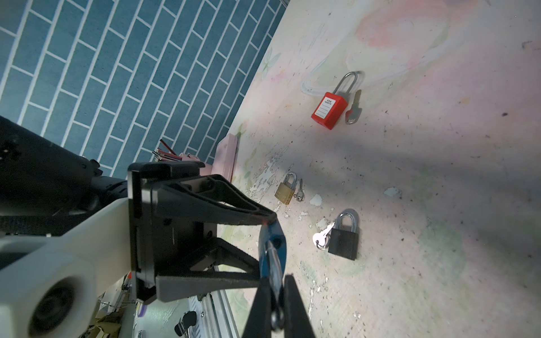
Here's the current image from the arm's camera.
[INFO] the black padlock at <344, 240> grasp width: 3.2 cm
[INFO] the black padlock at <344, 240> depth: 22.1 cm
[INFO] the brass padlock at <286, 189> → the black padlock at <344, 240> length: 13.3 cm
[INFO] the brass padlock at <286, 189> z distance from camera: 32.8 cm
